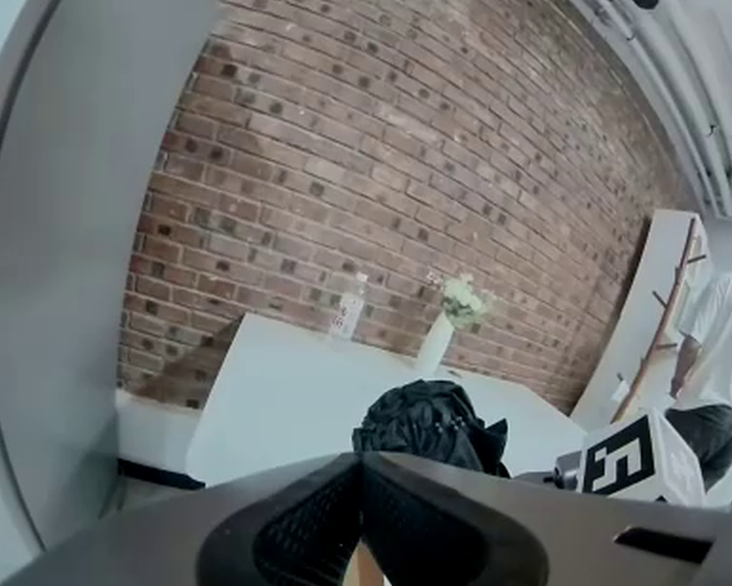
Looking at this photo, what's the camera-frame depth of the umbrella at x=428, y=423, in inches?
6.5 inches
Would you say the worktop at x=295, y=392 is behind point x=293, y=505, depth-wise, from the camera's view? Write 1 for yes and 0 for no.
1
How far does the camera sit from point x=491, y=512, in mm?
59 millimetres
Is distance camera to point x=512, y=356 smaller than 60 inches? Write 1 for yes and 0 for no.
1
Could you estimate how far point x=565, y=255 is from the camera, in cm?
111.1 centimetres
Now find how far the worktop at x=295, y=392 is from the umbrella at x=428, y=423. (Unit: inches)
15.0 inches
